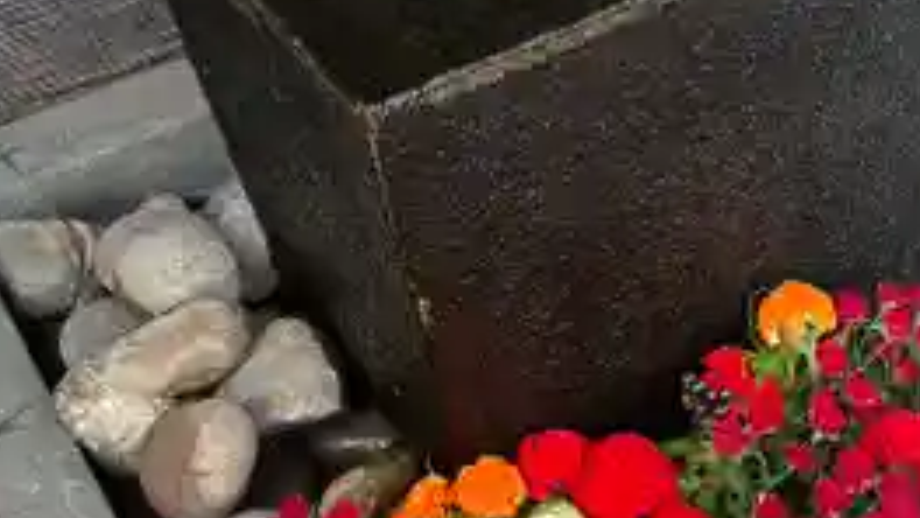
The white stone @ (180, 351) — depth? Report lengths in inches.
About 82.5 in

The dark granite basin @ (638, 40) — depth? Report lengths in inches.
About 67.7 in

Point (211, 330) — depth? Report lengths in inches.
About 83.3 in

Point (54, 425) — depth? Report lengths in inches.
About 81.6 in

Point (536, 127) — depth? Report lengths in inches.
About 67.6 in

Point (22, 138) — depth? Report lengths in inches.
About 94.5 in

